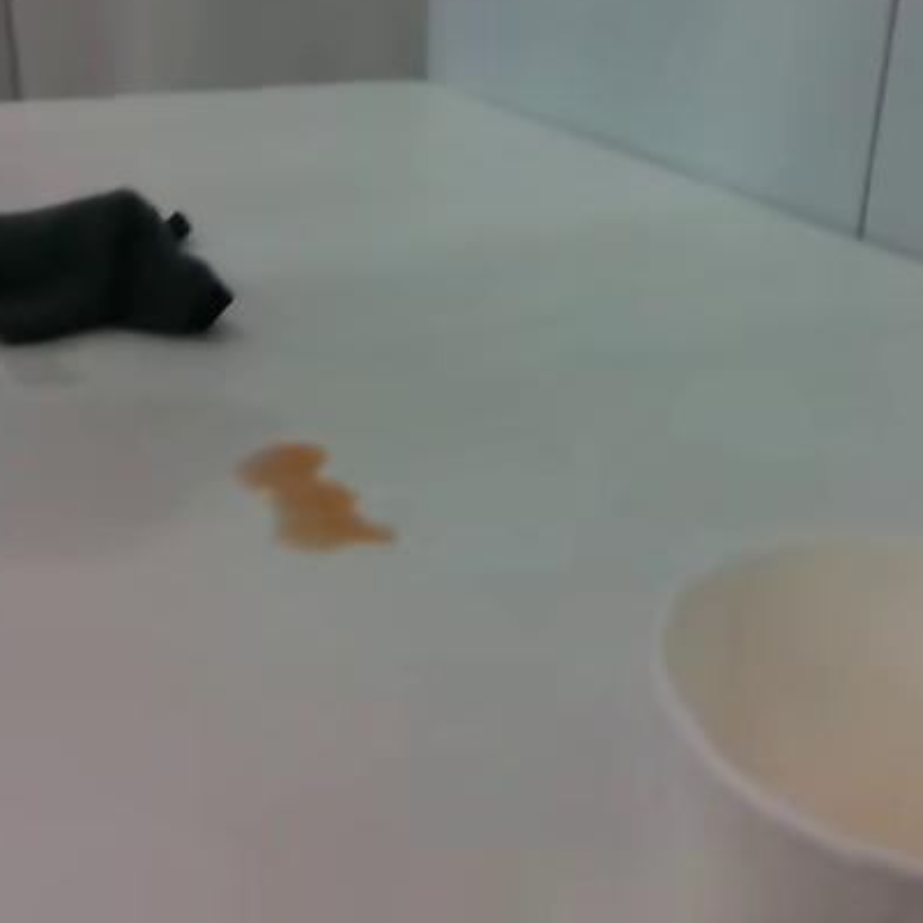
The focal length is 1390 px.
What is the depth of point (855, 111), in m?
0.640
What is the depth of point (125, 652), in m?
0.310
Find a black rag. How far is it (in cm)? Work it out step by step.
Position in the image: (100, 261)
Edges: (22, 213), (29, 342)
Size in pixels = √((29 − 22)² + (342 − 213)²) = 129 px
Actual size ≈ 4.5 cm
Depth = focal length × actual size / size in pixels = 1390 × 4.5 / 129 = 48.5 cm
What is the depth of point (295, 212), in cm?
62.8
